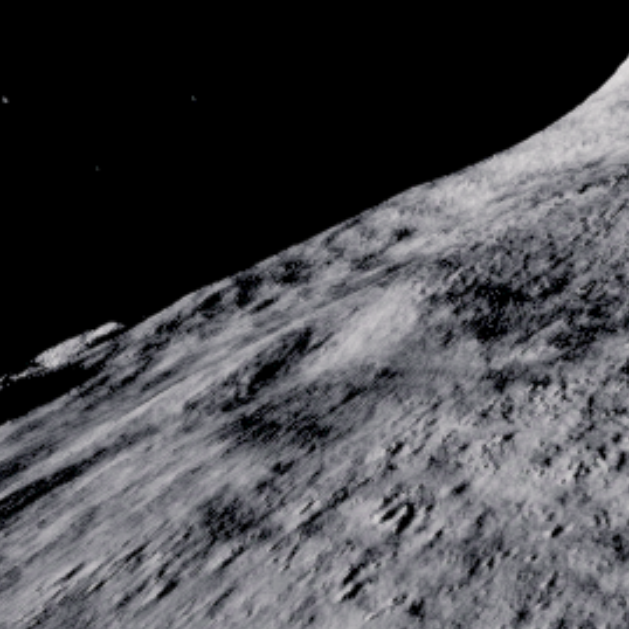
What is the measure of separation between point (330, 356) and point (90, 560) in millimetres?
28523

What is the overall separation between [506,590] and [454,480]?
730 centimetres

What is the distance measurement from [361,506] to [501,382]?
9.36 meters

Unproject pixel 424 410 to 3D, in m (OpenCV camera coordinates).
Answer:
(4.16, 3.58, 29.32)

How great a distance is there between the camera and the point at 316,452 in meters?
30.2

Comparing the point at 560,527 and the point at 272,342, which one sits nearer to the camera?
the point at 560,527

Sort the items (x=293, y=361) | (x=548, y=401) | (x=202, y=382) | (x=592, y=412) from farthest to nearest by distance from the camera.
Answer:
(x=202, y=382)
(x=293, y=361)
(x=548, y=401)
(x=592, y=412)

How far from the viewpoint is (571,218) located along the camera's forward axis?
6174 centimetres

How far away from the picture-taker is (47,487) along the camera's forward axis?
53.5m

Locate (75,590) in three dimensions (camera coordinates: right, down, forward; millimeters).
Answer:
(-8224, 9366, 26409)

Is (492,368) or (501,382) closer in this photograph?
(501,382)

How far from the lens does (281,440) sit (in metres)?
35.1

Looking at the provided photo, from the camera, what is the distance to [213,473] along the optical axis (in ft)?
113

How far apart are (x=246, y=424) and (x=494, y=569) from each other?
30137 millimetres

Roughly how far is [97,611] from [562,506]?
14.7m

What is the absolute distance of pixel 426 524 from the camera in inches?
708

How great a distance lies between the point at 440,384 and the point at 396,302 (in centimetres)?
2933

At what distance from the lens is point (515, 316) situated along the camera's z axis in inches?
1624

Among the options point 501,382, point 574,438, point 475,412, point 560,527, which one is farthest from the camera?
point 501,382

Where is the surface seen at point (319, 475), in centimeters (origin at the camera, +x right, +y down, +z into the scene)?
(11, 555, 2683)

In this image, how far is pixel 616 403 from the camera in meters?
20.5

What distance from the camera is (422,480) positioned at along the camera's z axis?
21.4 meters
